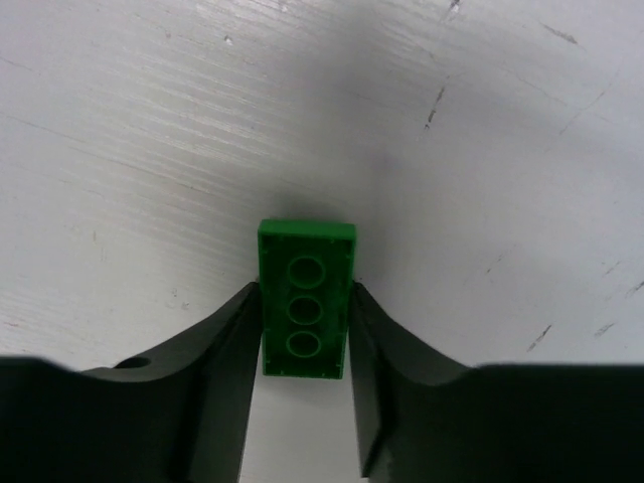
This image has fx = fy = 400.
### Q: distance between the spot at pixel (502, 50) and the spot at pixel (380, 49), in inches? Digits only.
1.3

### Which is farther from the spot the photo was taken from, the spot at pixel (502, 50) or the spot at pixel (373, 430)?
spot at pixel (502, 50)

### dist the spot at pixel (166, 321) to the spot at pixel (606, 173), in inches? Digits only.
6.6

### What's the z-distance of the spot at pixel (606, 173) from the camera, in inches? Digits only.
5.0

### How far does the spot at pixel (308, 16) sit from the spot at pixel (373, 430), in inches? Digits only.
4.1

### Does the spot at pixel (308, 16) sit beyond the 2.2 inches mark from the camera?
yes

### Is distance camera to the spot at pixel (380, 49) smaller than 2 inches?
no

